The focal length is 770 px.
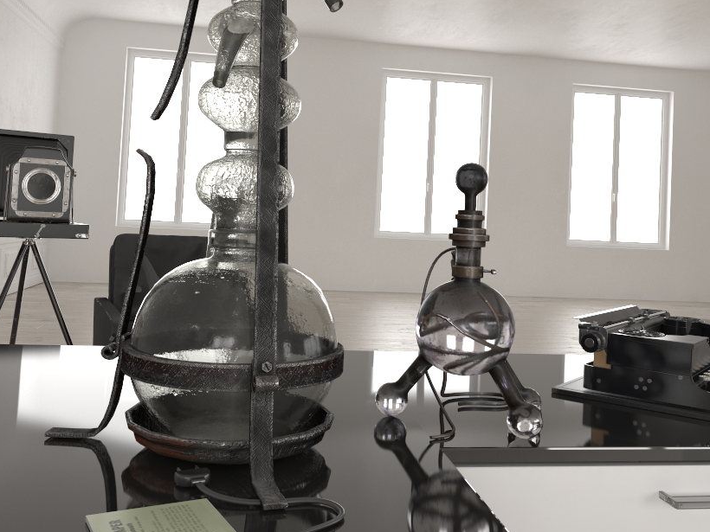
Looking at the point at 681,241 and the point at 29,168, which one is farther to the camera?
the point at 681,241

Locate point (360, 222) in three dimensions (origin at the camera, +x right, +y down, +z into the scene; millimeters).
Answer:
(87, -663, 11684)

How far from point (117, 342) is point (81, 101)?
36.4 ft

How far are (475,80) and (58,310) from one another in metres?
9.01

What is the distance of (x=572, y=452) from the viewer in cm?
85

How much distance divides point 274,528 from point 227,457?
13 centimetres

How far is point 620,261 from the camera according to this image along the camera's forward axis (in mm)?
12335

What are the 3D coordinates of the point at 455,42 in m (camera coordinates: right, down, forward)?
(1.50, -3.35, 11.21)

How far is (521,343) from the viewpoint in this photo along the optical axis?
7316 mm

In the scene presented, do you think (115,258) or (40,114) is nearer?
(115,258)

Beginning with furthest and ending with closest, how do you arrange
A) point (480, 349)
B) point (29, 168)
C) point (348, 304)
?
1. point (348, 304)
2. point (29, 168)
3. point (480, 349)

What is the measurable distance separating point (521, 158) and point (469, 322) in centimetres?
1153

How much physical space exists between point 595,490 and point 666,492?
0.08 meters

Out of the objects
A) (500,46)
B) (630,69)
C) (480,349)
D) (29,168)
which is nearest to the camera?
(480,349)

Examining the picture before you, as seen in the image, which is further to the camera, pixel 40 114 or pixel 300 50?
pixel 300 50

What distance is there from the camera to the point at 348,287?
1173 cm

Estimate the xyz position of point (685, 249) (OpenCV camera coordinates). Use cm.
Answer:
(543, -27, 1248)

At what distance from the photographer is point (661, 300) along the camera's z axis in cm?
1248

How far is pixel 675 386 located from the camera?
1033 mm

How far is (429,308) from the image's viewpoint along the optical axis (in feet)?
2.95

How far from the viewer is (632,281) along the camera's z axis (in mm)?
12385

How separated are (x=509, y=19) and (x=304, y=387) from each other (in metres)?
9.82

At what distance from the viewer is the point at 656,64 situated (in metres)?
11.9
